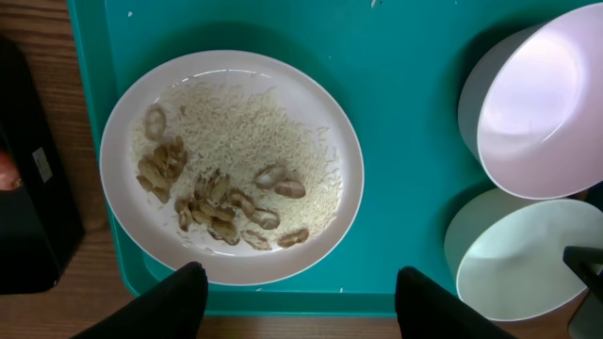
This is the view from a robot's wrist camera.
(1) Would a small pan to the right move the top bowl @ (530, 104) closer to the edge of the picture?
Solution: No
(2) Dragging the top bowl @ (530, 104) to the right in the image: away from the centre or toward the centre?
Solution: Away from the centre
